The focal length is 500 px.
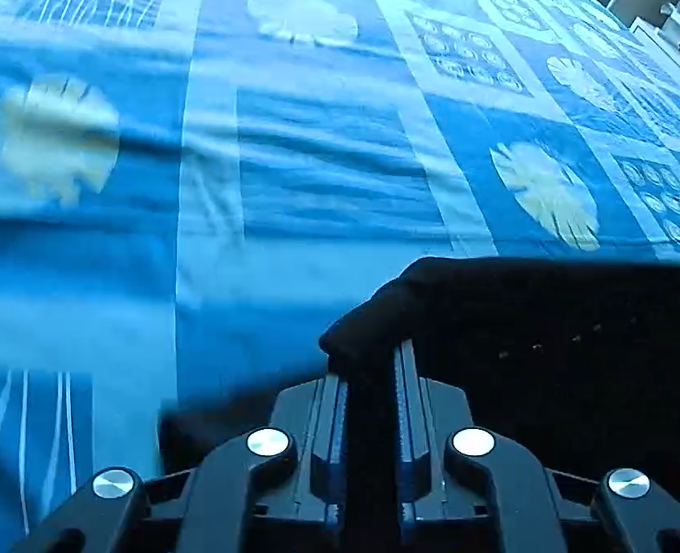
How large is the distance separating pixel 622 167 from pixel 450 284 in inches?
19.55

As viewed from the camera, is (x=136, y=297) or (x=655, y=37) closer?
(x=136, y=297)

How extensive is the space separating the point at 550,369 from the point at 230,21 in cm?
43.5

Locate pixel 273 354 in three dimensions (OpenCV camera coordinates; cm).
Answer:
(-3.4, 4.0, 25.6)

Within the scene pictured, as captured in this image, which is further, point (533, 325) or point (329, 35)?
point (329, 35)

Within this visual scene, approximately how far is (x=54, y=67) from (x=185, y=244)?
0.207 meters

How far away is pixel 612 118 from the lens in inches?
24.21

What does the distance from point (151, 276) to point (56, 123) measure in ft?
0.478

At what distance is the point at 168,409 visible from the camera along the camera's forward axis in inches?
8.68

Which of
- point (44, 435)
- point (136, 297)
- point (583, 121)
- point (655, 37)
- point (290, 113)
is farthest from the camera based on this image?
point (655, 37)

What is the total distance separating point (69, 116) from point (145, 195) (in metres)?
0.096

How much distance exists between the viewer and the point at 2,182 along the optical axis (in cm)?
25.8

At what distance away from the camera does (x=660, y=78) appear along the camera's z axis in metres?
0.902

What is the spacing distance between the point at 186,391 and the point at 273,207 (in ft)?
0.445

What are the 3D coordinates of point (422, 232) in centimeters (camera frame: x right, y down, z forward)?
(5.7, -3.0, 34.5)

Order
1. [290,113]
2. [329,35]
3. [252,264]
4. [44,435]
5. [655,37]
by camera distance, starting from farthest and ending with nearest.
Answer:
1. [655,37]
2. [329,35]
3. [290,113]
4. [252,264]
5. [44,435]

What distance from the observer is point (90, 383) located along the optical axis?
0.215 metres

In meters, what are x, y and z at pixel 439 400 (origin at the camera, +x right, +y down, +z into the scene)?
(0.020, 0.025, 0.098)

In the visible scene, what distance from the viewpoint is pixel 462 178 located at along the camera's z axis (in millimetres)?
401

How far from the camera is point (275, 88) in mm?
397

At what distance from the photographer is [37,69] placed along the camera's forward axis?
0.321 m

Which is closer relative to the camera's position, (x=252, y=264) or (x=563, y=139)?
(x=252, y=264)

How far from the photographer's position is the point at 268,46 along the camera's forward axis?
1.425ft
